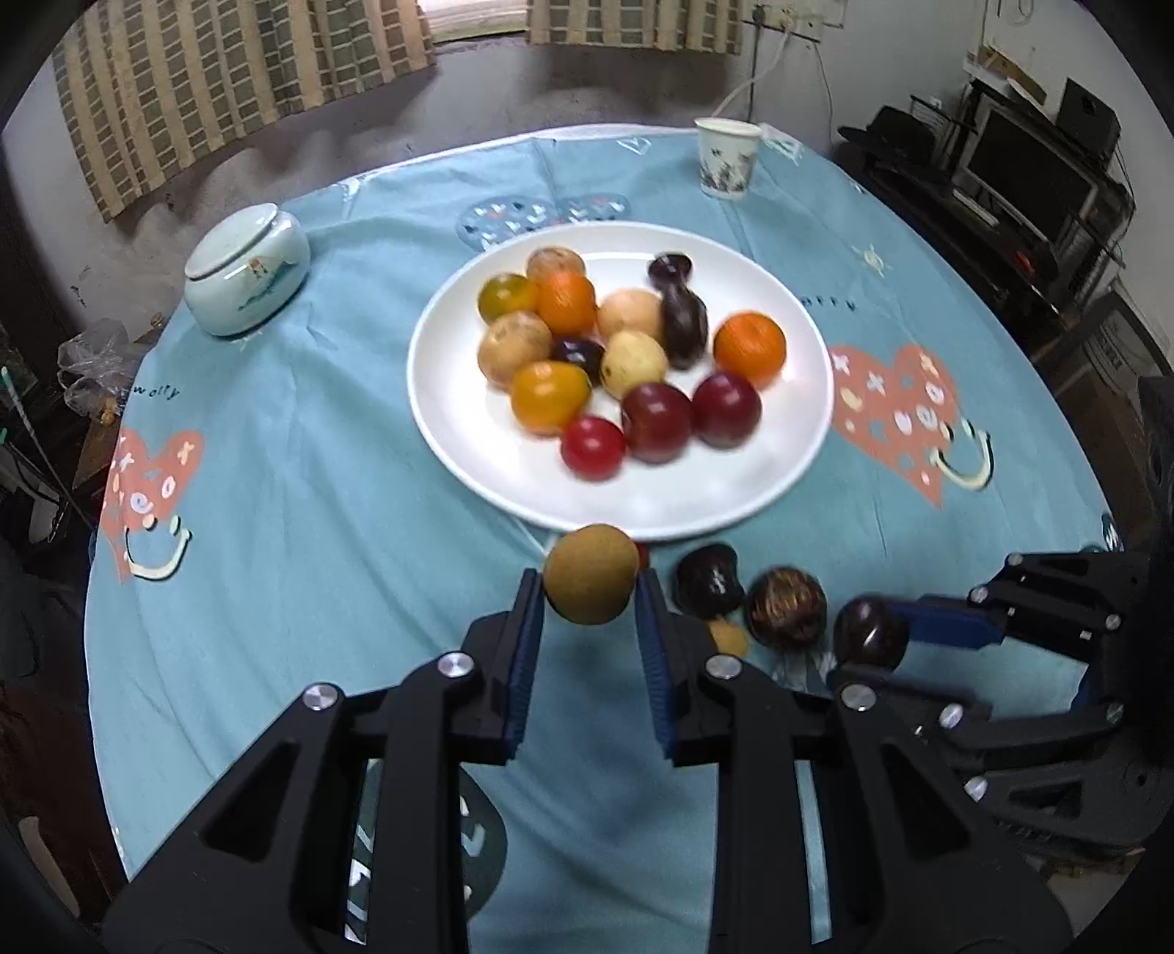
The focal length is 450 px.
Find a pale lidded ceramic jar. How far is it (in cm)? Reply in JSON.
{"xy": [246, 268], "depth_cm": 27.1}
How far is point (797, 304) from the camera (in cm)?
26.8
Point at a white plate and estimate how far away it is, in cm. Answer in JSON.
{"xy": [793, 470], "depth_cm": 20.4}
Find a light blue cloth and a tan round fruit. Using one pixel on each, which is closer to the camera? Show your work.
Light blue cloth: at (294, 514), depth ≈ 22.7 cm
Tan round fruit: at (591, 574), depth ≈ 11.3 cm
Depths: 11.3 < 22.7
Closer to the camera: tan round fruit
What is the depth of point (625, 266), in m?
0.315
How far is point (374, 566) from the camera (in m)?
0.214
